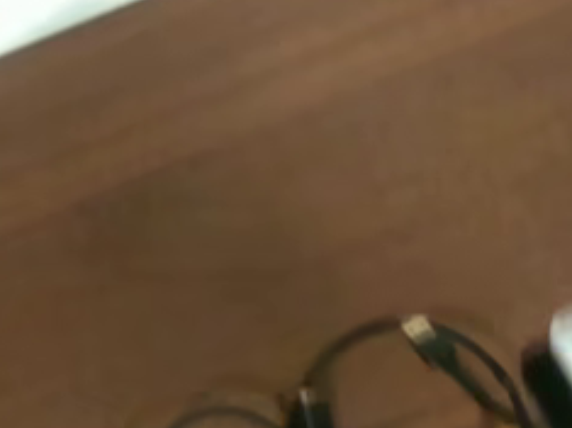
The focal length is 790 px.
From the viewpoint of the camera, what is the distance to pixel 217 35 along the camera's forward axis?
24.27 inches

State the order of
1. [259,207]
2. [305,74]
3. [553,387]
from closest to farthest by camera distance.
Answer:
[553,387], [259,207], [305,74]

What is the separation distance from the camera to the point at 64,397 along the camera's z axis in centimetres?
52.1

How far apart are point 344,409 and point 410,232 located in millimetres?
126

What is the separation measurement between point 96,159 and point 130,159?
0.088 ft

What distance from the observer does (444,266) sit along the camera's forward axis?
53.1 cm

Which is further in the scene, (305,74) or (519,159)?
(305,74)

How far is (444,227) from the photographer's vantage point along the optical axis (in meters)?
0.541

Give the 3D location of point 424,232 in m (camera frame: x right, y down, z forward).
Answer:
(0.091, 0.012, 0.541)

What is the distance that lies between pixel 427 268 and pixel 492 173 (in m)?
0.082

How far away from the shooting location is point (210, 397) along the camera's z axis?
513 millimetres

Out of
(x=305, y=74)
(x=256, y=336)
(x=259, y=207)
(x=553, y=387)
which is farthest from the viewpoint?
(x=305, y=74)

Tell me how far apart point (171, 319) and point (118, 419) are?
0.074 metres

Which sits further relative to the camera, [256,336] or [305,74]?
[305,74]

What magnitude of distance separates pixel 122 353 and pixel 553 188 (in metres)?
0.308

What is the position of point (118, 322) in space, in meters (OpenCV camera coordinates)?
(-0.116, 0.075, 0.538)

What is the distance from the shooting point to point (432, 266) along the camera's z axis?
53.2cm

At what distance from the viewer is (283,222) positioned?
1.816 feet

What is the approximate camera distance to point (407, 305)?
523 millimetres

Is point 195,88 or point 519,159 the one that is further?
point 195,88

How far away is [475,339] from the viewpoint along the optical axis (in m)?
0.512

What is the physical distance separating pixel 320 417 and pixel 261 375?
0.150 feet

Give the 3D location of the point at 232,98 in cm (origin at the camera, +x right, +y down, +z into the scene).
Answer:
(-4.1, -8.7, 59.3)
